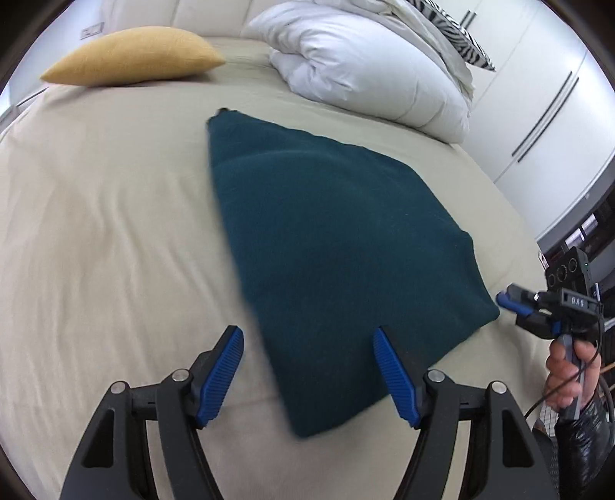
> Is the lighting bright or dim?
The scene is brightly lit.
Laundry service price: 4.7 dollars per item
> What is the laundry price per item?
The laundry service costs 4.7 dollars per item.
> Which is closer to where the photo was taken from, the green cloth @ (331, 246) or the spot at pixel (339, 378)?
The spot at pixel (339, 378).
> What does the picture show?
A dark green cloth lies on a bed with a beige sheet, with two black grippers with blue tips in view, one of them held by a person's hand.
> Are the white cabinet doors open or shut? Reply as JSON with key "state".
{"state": "shut"}
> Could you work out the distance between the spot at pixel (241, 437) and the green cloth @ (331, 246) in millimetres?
Approx. 118mm.
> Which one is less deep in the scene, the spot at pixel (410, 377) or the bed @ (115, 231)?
The spot at pixel (410, 377).
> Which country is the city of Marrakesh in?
Morocco
